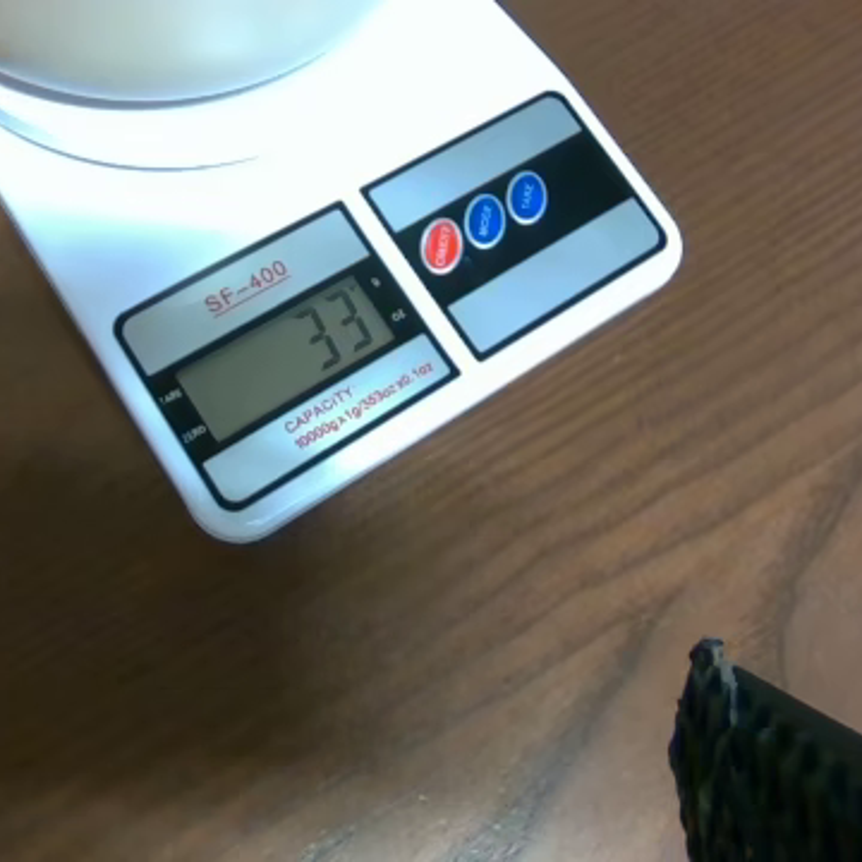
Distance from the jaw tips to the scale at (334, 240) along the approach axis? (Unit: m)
About 0.128 m along the axis.
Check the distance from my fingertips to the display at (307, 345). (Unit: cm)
About 10.9 cm from the display at (307, 345).
